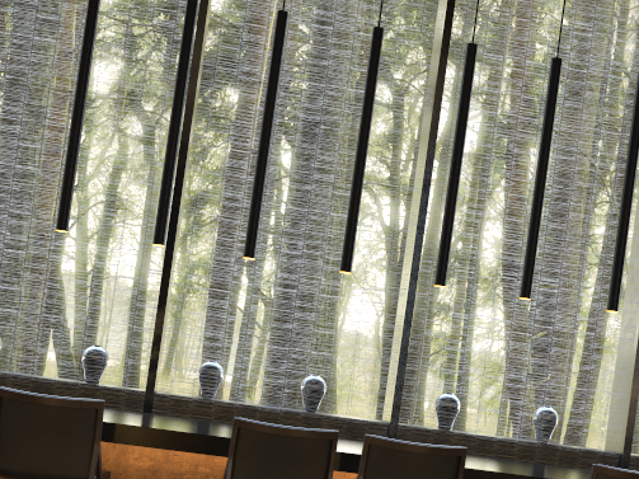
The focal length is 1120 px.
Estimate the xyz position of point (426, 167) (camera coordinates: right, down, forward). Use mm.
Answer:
(661, -442, 7014)

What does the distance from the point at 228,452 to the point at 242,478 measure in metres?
0.41

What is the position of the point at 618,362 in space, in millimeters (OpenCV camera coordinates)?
(1898, 782, 7063)

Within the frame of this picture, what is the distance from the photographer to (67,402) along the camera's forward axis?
470cm

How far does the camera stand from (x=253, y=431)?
4.80 meters

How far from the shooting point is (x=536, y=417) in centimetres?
705

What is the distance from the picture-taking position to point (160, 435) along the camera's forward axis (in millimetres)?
5205

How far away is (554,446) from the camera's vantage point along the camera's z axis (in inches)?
275

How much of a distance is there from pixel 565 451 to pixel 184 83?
3315 millimetres

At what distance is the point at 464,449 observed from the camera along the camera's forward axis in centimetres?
487

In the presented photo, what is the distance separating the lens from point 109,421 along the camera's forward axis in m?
5.27

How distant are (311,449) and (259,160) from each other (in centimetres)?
161

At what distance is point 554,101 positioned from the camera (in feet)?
19.3

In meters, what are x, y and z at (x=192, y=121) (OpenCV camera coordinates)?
(-0.77, -0.71, 6.96)

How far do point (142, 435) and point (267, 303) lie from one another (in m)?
14.6

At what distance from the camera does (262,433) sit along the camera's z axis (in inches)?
189
